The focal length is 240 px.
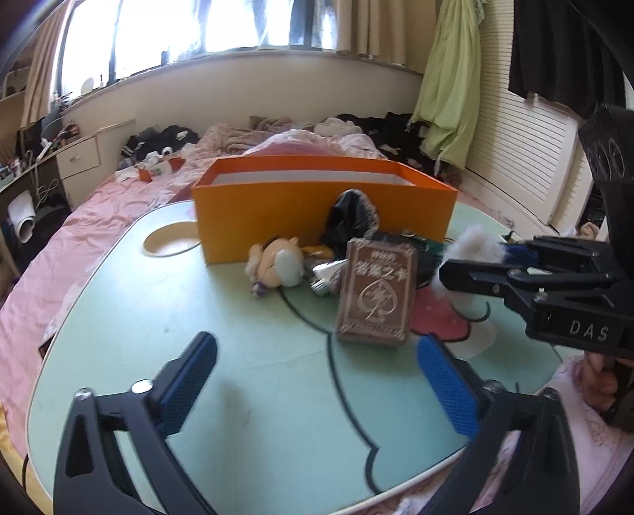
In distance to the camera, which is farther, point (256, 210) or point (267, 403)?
point (256, 210)

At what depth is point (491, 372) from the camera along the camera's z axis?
0.114 metres

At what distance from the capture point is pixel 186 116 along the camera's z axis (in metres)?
1.086

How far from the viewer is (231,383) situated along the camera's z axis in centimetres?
10.9

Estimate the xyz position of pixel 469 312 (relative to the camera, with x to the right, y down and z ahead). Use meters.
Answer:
(0.122, 0.037, 0.162)

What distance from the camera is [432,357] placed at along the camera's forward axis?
0.304 feet

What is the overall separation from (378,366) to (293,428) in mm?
58

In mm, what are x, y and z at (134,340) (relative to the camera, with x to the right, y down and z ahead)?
(-117, 48, 120)

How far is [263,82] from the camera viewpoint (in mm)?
1066

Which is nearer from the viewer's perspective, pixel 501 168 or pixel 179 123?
pixel 501 168

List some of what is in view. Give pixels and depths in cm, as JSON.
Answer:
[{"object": "mint table", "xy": [258, 396], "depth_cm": 10.5}]

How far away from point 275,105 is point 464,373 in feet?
4.838

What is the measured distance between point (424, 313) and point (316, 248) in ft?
0.298

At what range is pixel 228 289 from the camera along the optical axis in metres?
0.167

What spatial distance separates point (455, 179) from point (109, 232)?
4.980ft

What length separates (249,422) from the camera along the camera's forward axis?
9.2 cm

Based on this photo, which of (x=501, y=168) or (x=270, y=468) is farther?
(x=501, y=168)

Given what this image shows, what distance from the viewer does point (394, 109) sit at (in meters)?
1.256
